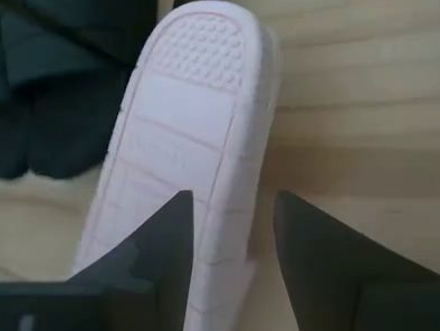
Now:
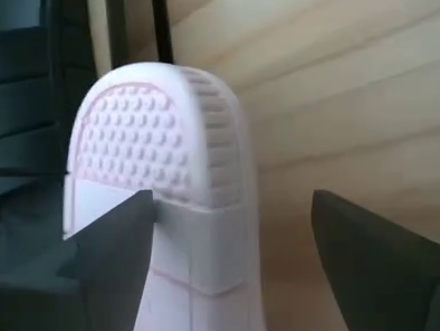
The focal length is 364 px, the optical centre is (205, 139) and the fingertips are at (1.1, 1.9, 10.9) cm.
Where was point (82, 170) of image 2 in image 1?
[150, 66]
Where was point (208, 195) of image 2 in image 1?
[252, 93]
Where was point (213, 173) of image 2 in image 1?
[258, 81]
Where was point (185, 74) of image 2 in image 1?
[254, 14]
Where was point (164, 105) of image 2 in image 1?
[234, 32]
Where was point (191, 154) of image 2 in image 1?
[246, 66]
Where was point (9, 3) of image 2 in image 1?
out of view
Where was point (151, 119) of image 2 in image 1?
[221, 39]
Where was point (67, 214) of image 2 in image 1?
[128, 96]
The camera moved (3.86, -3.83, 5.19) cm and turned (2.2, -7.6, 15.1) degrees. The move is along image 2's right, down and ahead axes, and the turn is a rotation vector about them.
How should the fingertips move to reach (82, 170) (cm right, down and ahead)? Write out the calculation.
Match in image 1: (150, 66)
Lens distortion: small
Without the rotation = (150, 66) rotated by (-2.2, 7.6, -15.1) degrees = (183, 91)
Disparity in x = 183 - 82 = 101 px
Pixels from centre = 183 - 205 = -22 px
Depth = (focal length × move right - pixels from centre × move ahead) / disparity = (364 × 3.86 - (-22) × 5.19) / 101 = (1405.04 - (-114.18)) / 101 = 1519.22 / 101 = 15.0 cm
Right of the camera = (x - centre x) × depth / focal length = (82 - 205) × 15.0 / 364 = -5.1 cm
Down from the camera = (y - centre y) × depth / focal length = (170 - 139) × 15.0 / 364 = 1.3 cm
Offset = (right, down, depth) - fingertips = (-5.1, 1.3, 15.0) - (1.1, 1.9, 10.9) = (-6.2, -0.6, 4.1) cm
Between the fingers? no
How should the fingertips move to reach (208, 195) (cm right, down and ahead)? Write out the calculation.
Match in image 1: (252, 93)
Lens distortion: small
Without the rotation = (252, 93) rotated by (-2.2, 7.6, -15.1) degrees = (289, 89)
Disparity in y = 89 - 195 = -106 px
Pixels from centre = 89 - 139 = -50 px
Depth = (focal length × move down - pixels from centre × move ahead) / disparity = (364 × (-3.83) - (-50) × 5.19) / (-106) = (-1394.12 - (-259.5)) / (-106) = -1134.62 / (-106) = 10.7 cm
Right of the camera = (x - centre x) × depth / focal length = (208 - 205) × 10.7 / 364 = 0.1 cm
Down from the camera = (y - centre y) × depth / focal length = (195 - 139) × 10.7 / 364 = 1.6 cm
Offset = (right, down, depth) - fingertips = (0.1, 1.6, 10.7) - (1.1, 1.9, 10.9) = (-1.0, -0.3, -0.2) cm
Between the fingers? yes
